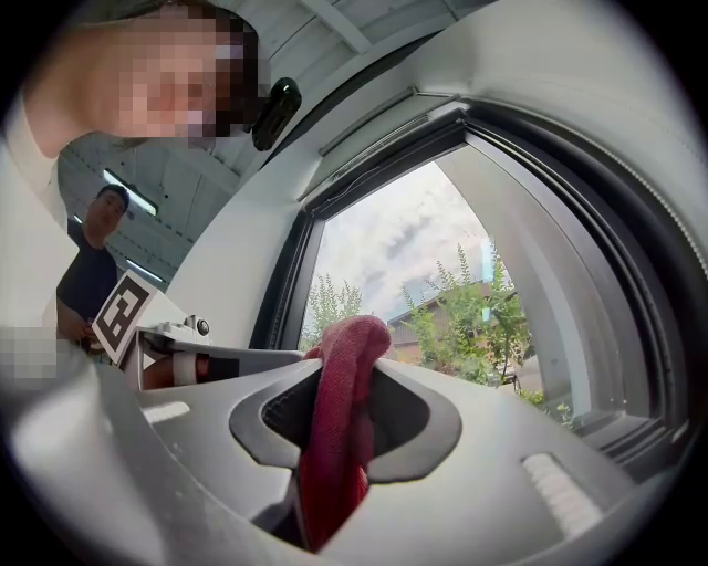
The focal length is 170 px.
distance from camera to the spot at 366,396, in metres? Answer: Roughly 0.085 m from the viewpoint.
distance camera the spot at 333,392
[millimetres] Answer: 74 mm or so.
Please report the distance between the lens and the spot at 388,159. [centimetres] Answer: Its depth is about 47.6 cm.
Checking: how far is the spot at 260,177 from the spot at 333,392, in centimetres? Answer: It comes to 76.6 cm.
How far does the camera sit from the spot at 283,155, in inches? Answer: Approximately 27.8 in.
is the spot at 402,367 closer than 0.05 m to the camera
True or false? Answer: false
